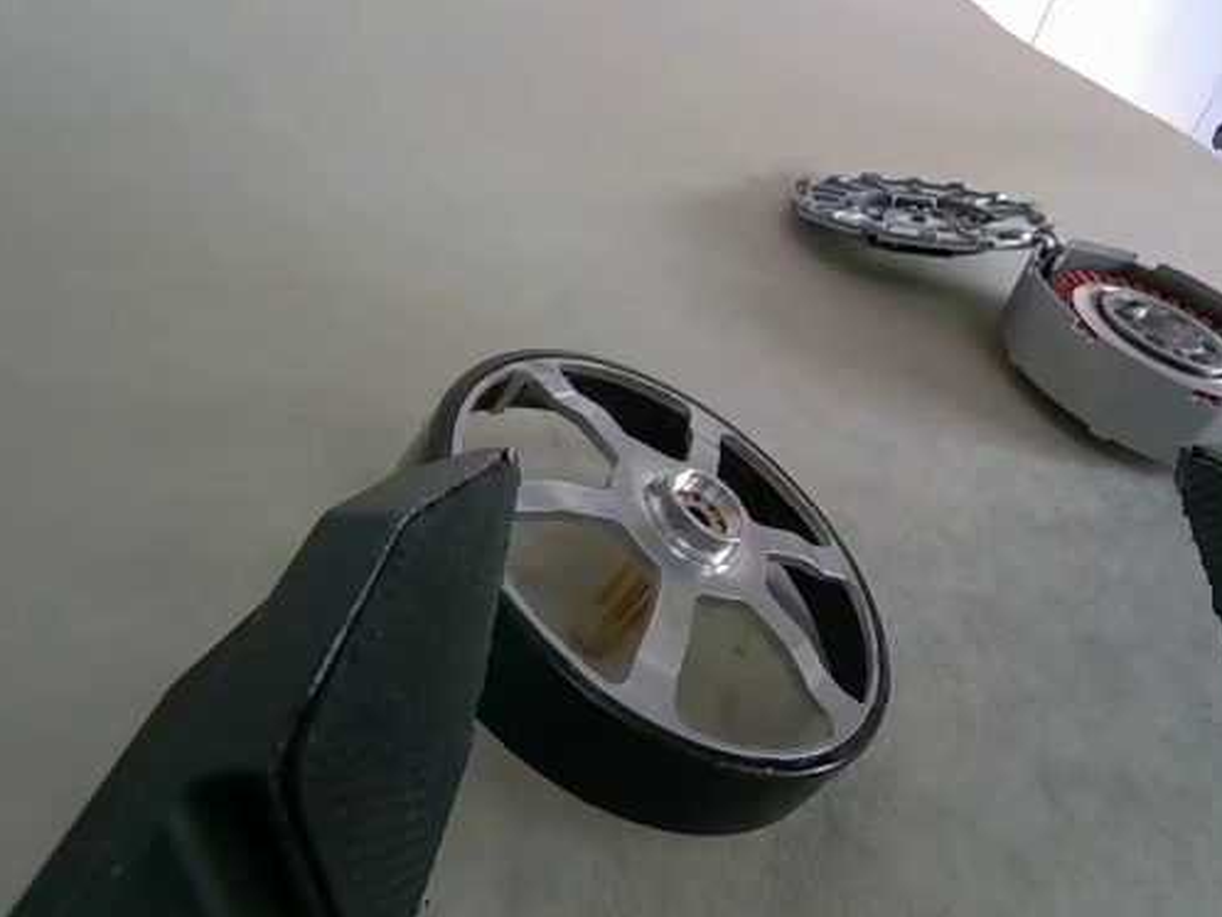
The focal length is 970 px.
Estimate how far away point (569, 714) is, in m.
0.113
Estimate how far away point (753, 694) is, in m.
0.158
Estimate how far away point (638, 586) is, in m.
0.150
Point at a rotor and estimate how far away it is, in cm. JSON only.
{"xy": [665, 588], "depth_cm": 13.2}
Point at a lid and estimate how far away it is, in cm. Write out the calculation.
Pixel: (913, 215)
Endpoints: (794, 201), (1052, 232)
Span in pixels = sqrt((1052 - 794)^2 + (232 - 201)^2) = 260 px
Actual span ≈ 8.7 cm
Distance from the camera = focal length * actual span / span in pixels = 970 * 8.7 / 260 = 32.5 cm
